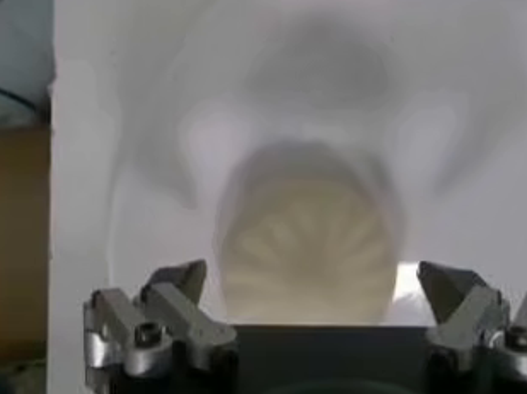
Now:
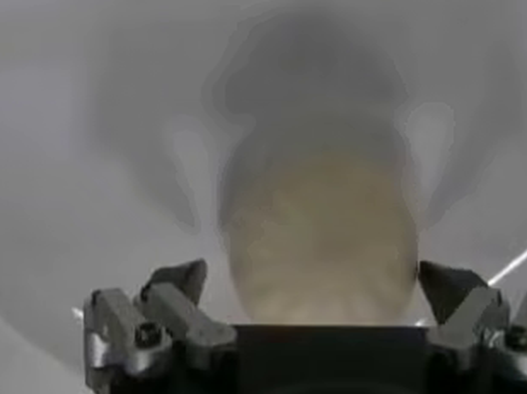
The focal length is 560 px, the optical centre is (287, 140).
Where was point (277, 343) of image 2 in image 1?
on the gripper
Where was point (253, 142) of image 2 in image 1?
hidden
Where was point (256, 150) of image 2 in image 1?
hidden
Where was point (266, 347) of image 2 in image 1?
on the gripper
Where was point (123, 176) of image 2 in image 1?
hidden
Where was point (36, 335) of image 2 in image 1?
out of view
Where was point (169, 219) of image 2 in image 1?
out of view
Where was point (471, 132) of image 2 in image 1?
out of view
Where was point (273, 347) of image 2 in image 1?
on the gripper
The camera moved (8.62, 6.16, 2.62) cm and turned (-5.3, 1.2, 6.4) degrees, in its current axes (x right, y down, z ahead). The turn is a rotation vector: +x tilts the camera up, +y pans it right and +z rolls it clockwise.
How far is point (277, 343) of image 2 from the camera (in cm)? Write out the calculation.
In image 1: it moves with the camera, so can't triangulate
Depth ≈ 15.8 cm
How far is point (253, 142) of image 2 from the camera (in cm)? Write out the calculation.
In image 1: hidden, so can't triangulate
Depth ≈ 24.9 cm
